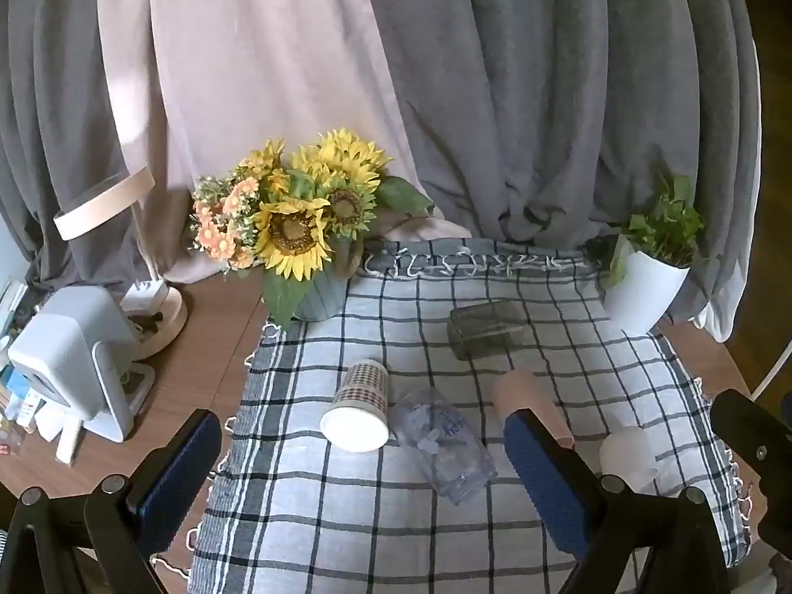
The estimate for the length of the patterned paper cup is 10.1 centimeters.
Seen from the camera, the checked cloth lies at a depth of 28.8 centimeters.
